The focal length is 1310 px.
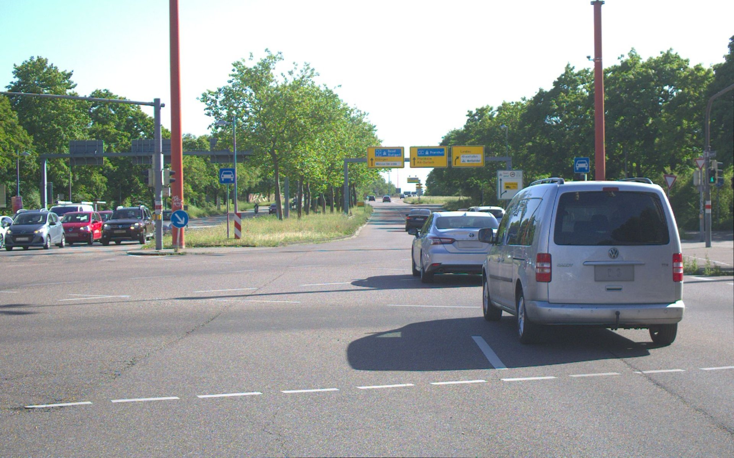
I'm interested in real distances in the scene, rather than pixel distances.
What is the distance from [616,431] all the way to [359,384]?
301 cm

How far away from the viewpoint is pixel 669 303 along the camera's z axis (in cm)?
1346

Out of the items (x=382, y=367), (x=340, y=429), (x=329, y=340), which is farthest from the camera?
(x=329, y=340)

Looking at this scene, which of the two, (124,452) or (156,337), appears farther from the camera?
(156,337)

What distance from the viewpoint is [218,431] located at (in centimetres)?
927

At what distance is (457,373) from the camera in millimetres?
12329

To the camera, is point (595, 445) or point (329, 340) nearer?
point (595, 445)

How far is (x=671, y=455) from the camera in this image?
8.31 m

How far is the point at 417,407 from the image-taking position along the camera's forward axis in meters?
10.3

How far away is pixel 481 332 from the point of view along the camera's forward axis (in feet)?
53.3

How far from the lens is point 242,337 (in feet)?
50.9

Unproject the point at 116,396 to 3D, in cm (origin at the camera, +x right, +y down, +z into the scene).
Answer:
(-209, 144, 1101)

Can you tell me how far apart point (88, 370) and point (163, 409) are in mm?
2332

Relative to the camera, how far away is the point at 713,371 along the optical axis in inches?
493

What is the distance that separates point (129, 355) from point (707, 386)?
231 inches

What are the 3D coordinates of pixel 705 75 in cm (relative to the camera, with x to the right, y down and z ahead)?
(1919, -832, 7365)

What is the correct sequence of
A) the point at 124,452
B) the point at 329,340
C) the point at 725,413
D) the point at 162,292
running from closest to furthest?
1. the point at 124,452
2. the point at 725,413
3. the point at 329,340
4. the point at 162,292

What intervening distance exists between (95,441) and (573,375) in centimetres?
499

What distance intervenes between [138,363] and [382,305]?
299 inches

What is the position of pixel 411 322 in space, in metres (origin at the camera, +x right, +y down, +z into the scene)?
(0.64, 1.32, 17.73)

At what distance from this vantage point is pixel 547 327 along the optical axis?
14.0m

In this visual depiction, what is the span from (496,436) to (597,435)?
0.71 meters

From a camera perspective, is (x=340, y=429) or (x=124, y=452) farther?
(x=340, y=429)
